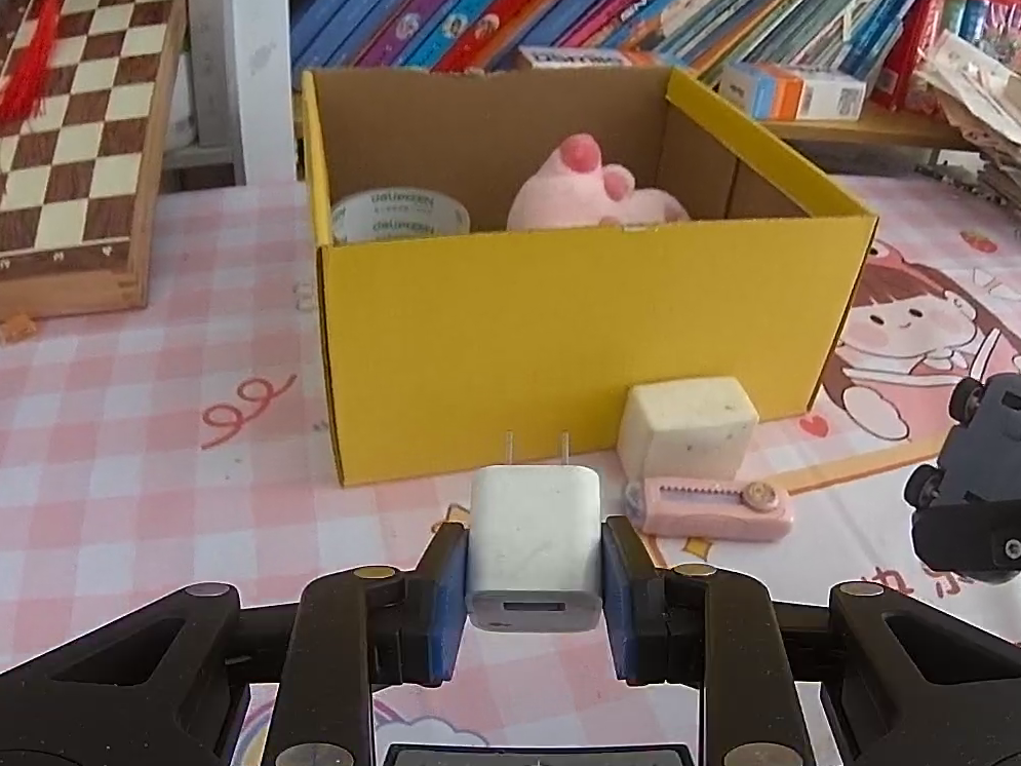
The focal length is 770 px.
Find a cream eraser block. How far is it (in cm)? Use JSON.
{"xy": [690, 430], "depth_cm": 31.7}
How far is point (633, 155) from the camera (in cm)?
49.8
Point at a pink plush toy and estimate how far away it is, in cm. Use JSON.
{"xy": [592, 189], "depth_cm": 41.1}
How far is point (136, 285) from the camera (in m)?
0.388
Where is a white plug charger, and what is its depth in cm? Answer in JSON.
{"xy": [536, 548], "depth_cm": 13.7}
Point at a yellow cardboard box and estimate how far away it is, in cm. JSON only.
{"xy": [582, 322], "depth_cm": 30.0}
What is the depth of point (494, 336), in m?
0.292
